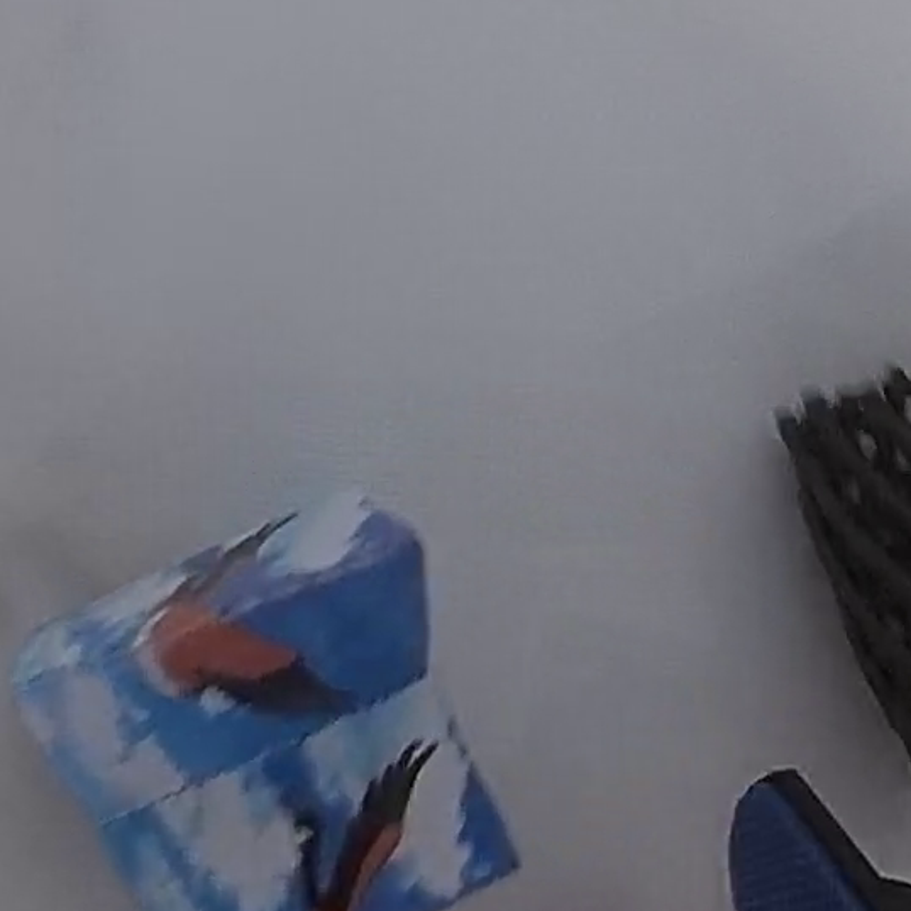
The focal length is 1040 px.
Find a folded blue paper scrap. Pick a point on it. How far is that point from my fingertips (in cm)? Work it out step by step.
Where the fingertips would meet: at (313, 780), depth ≈ 13.1 cm
Folded blue paper scrap: at (266, 745), depth ≈ 13.1 cm
Forward = object depth - fingertip depth = 13.1 - 13.1 = 0.0 cm
Right of the fingertips ≈ -0.6 cm
Down from the fingertips ≈ -0.5 cm
Distance = √(forward² + right² + down²) = √(0.0² + (-0.6)² + (-0.5)²) = 0.8 cm
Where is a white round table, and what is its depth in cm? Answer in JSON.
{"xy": [165, 83], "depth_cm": 16.4}
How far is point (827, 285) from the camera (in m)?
0.191
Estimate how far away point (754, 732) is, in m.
0.178
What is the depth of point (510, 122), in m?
0.178
